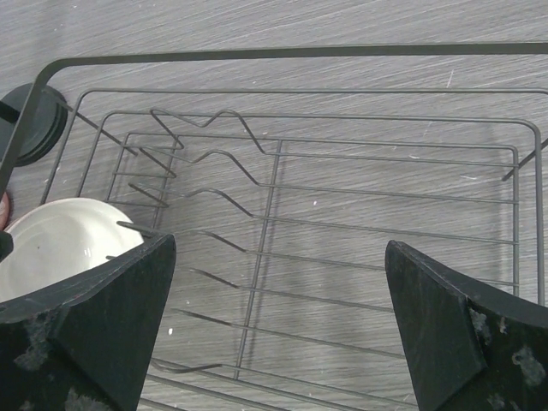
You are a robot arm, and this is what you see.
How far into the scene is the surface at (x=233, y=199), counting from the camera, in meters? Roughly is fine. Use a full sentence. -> In camera coordinates, the surface at (x=233, y=199) has a depth of 0.36 meters.
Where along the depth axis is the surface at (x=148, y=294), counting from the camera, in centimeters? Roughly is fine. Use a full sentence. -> In this image, the depth of the surface at (x=148, y=294) is roughly 13 centimeters.
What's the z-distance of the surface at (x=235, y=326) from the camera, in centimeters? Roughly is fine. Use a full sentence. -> In this image, the depth of the surface at (x=235, y=326) is roughly 30 centimeters.
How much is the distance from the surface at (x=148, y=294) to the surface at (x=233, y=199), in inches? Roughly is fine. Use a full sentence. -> The actual distance between the surface at (x=148, y=294) and the surface at (x=233, y=199) is close to 9 inches.
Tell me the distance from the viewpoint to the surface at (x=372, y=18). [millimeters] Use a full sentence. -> The depth of the surface at (x=372, y=18) is 379 millimeters.
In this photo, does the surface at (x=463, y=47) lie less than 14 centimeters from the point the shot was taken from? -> no
